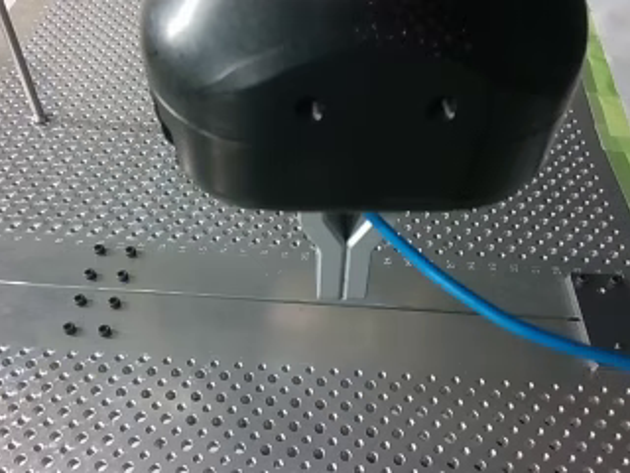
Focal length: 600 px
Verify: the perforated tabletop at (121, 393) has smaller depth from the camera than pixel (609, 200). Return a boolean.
True
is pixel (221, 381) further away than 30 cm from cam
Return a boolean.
True
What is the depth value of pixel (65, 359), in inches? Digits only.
19.3
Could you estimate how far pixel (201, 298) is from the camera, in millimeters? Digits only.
538
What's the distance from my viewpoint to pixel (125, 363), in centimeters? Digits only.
49.0
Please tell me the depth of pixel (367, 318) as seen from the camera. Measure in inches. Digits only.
20.9
